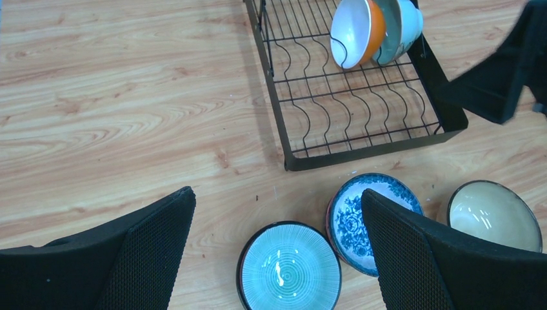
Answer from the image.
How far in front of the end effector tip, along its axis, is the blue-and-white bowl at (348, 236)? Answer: Something like 7.3 cm.
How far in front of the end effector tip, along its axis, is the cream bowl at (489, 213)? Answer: Something like 12.2 cm.
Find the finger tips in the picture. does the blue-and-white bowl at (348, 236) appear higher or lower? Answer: In the picture, the blue-and-white bowl at (348, 236) appears lower than the finger tips.
